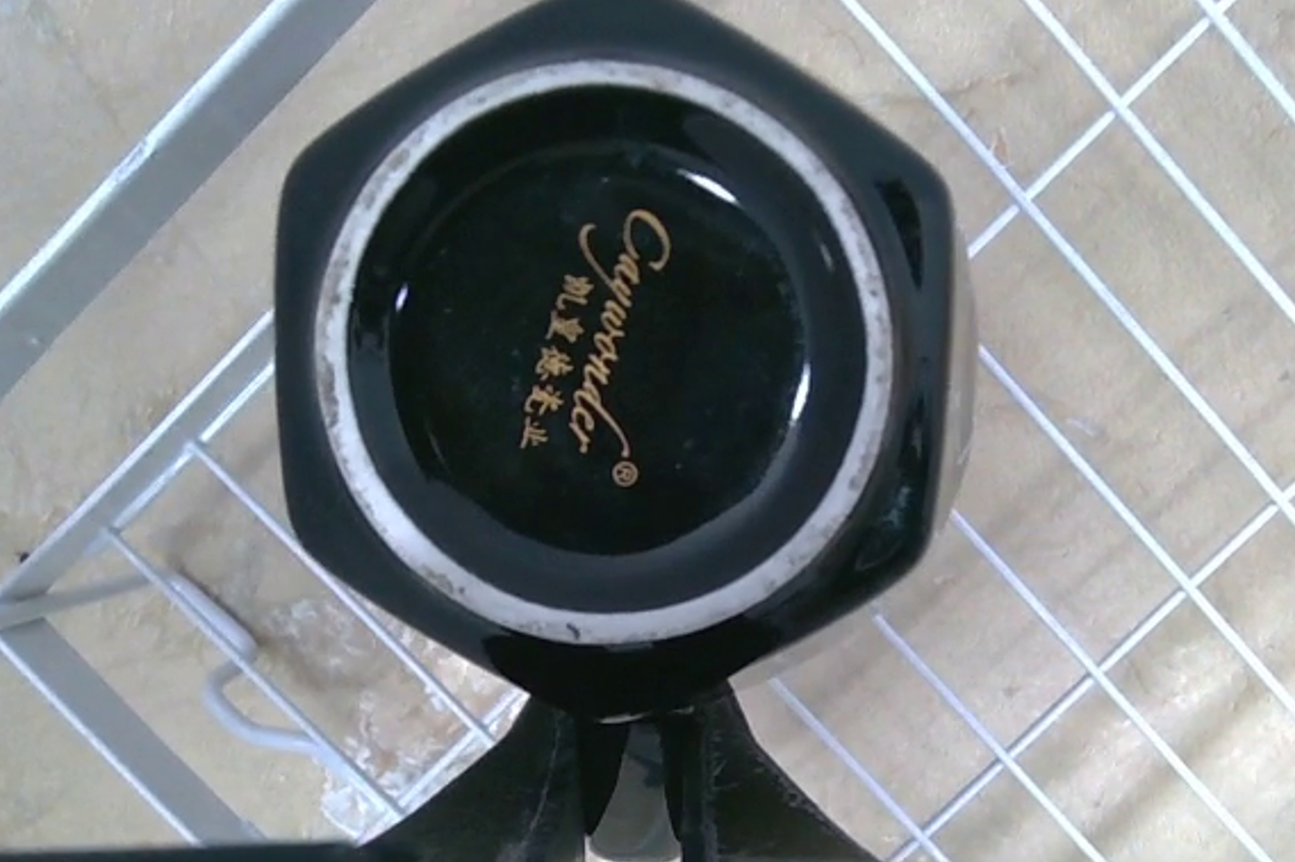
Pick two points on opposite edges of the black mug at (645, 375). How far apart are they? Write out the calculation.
True size ≈ 6.7 cm
Edges: (303, 156), (922, 552)
Apparent size = sqrt((922 - 303)^2 + (552 - 156)^2) = 735 px
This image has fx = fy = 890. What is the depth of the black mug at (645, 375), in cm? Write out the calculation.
Distance from the camera = focal length * true size / apparent size = 890 * 6.7 / 735 = 8.1 cm
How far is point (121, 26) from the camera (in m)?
0.218
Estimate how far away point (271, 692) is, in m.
0.234
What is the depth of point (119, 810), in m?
0.239
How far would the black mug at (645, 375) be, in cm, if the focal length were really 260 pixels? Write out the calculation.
Distance from the camera = focal length * true size / apparent size = 260 * 6.7 / 735 = 2.4 cm
